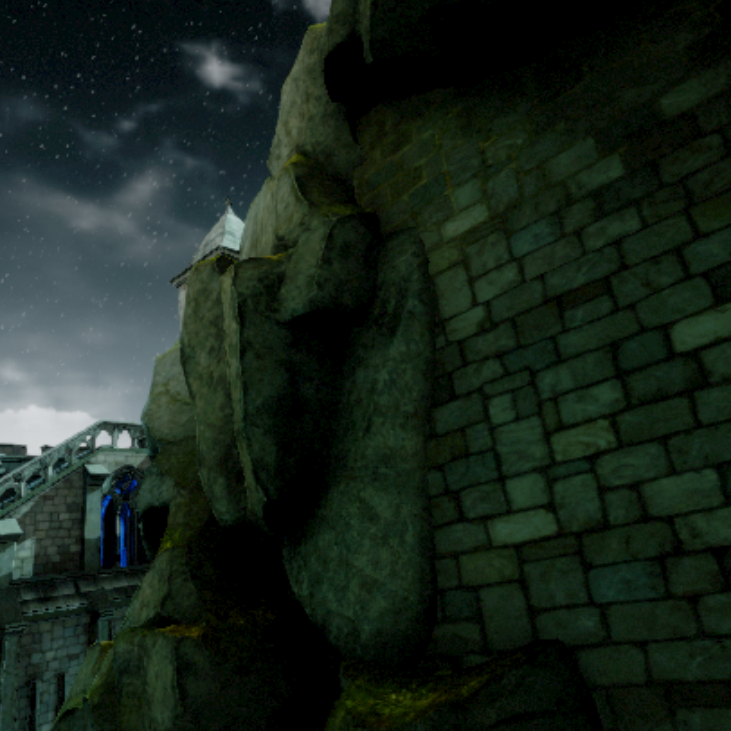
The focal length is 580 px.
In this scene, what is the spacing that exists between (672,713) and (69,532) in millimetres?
25346

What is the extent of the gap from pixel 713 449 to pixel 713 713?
2783 millimetres

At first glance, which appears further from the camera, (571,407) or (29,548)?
(29,548)

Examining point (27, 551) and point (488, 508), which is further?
point (27, 551)

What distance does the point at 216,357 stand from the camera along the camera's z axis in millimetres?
11573

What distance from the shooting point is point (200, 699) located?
10.1 meters

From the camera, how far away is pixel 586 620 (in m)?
6.97

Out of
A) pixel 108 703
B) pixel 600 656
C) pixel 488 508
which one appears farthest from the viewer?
pixel 108 703

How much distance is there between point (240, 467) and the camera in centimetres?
1069

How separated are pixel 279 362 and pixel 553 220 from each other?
5.10 m

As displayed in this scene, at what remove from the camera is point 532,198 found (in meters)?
8.41

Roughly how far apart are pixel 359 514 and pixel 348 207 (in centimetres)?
551

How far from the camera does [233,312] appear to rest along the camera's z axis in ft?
34.3

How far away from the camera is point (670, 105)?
7143mm

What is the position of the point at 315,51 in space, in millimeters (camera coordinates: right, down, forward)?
(-1013, -6720, 12218)

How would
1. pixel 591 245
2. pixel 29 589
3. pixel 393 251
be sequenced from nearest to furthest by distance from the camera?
pixel 591 245 < pixel 393 251 < pixel 29 589

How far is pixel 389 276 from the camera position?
10.0 m

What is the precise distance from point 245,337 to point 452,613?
5.57 m

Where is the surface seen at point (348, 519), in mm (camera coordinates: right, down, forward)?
(-230, 2460, 9480)

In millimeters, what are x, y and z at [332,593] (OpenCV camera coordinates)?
(-474, 3553, 9307)

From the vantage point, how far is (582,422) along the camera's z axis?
737cm

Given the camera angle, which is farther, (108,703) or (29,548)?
(29,548)

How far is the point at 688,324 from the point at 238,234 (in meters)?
36.8
